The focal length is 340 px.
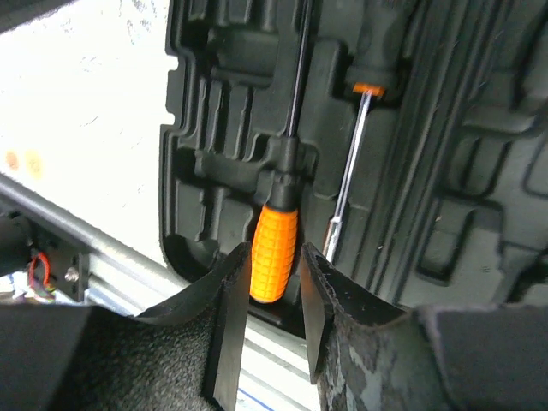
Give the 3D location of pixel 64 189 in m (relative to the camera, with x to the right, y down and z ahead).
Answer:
(-0.211, -0.020, 0.330)

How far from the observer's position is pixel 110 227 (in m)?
0.310

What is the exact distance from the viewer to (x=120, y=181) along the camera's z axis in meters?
0.290

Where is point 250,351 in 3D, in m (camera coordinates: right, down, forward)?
(-0.021, 0.113, 0.266)

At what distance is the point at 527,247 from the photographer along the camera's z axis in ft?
0.484

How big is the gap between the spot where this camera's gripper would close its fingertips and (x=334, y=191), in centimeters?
5.2

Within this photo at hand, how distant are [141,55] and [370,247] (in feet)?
0.707

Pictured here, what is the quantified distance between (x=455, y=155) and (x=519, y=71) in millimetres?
41

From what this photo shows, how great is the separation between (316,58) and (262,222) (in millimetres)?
93

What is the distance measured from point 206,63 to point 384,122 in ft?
0.365

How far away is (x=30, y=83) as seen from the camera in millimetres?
317

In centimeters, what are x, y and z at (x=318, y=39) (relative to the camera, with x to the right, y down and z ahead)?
(2.1, -8.5, 16.7)

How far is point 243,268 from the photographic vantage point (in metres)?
0.114

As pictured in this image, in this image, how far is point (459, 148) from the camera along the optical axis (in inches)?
6.15

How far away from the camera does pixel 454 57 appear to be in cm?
13.7

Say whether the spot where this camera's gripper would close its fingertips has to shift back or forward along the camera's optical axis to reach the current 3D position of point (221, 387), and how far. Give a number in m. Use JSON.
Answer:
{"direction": "back", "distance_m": 0.075}

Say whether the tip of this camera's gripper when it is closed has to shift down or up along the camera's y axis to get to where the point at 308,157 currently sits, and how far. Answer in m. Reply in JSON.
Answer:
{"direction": "up", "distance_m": 0.048}

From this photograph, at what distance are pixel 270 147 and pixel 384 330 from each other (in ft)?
0.564

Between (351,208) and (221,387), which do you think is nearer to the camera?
(221,387)

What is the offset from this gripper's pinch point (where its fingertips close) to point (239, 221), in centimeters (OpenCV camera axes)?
(-2.3, -1.1, 6.1)

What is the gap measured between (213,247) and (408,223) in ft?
0.455

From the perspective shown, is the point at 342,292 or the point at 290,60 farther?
the point at 290,60

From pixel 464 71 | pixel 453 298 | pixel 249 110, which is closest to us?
pixel 464 71

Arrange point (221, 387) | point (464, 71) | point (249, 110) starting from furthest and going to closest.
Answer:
1. point (249, 110)
2. point (464, 71)
3. point (221, 387)

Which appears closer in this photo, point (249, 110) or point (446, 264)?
point (446, 264)

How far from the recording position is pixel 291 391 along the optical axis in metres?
0.256

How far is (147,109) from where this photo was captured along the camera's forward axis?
0.258m
